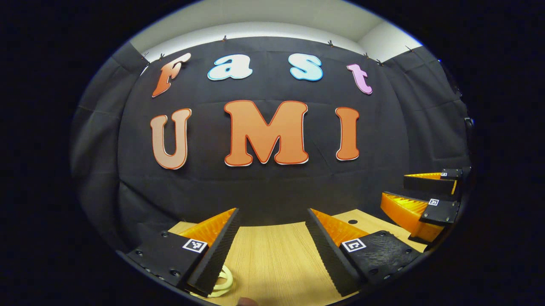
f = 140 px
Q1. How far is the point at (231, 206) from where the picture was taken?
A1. about 48.0cm

